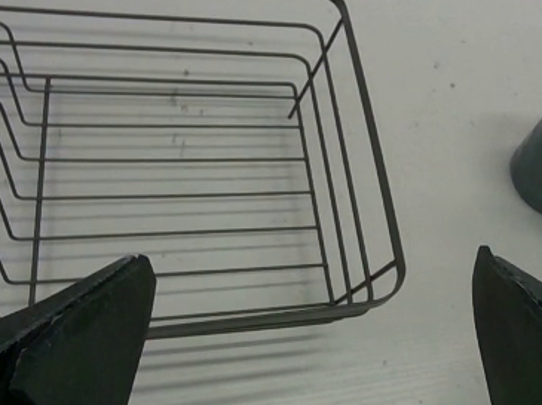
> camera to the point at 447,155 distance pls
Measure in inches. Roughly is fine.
Looking through the camera, the point at 447,155 is about 20 in away.
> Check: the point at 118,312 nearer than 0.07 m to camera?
no
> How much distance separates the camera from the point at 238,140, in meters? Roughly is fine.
The point at 238,140 has a depth from the camera of 0.48 m.
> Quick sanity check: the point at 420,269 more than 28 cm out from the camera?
yes
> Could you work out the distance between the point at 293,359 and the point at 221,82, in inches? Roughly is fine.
The distance of the point at 293,359 from the point at 221,82 is about 10 in.
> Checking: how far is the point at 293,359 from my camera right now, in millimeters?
The point at 293,359 lies at roughly 398 mm from the camera.
